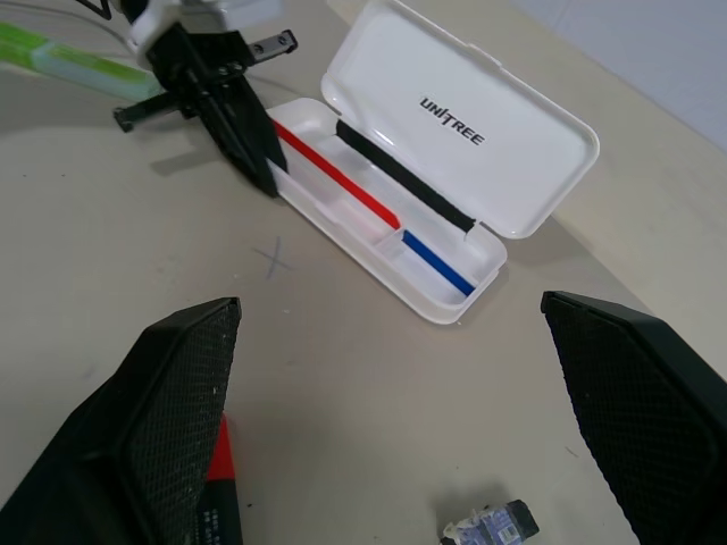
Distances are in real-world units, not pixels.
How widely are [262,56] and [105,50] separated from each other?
137mm

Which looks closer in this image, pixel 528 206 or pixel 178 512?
pixel 178 512

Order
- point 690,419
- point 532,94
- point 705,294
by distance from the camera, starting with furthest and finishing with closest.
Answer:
point 705,294 > point 532,94 > point 690,419

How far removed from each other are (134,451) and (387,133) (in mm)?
269

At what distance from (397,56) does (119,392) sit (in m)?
0.275

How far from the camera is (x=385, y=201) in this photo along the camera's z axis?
0.323 m

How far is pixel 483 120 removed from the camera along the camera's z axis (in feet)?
0.894

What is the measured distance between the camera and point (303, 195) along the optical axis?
289mm

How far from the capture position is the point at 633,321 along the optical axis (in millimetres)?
74

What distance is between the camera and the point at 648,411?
6.6 cm

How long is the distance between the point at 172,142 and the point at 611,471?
0.305 meters

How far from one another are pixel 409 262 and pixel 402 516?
155 mm

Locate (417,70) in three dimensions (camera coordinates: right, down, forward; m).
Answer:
(0.037, -0.127, 0.281)

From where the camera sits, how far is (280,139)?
330 millimetres

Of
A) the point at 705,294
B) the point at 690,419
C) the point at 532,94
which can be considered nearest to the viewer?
the point at 690,419

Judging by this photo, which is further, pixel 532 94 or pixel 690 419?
pixel 532 94

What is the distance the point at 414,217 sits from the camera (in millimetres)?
320

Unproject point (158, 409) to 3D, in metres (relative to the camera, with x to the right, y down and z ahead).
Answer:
(-0.028, 0.020, 0.063)

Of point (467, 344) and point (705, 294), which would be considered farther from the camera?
point (705, 294)

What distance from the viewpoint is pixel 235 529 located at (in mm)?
168

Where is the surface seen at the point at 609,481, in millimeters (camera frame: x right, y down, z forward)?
(44, 37, 77)

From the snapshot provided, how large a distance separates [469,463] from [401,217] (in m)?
0.168

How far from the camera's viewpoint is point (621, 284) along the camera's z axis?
34.7cm
